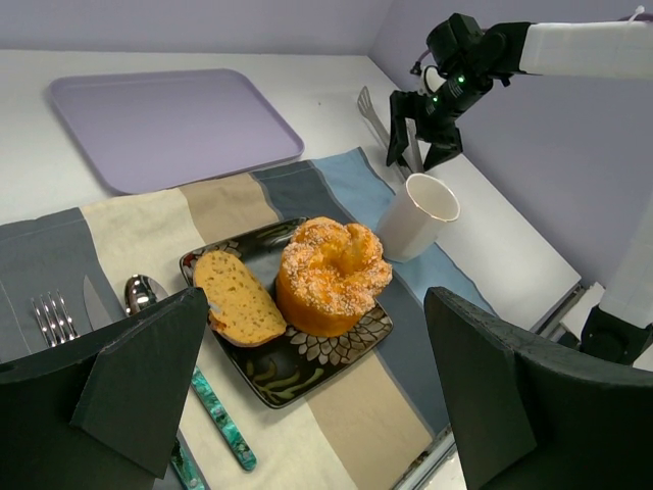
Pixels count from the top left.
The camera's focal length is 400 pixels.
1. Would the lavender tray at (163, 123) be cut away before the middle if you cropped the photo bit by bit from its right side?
No.
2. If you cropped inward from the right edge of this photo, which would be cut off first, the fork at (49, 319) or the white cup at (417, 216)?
The white cup.
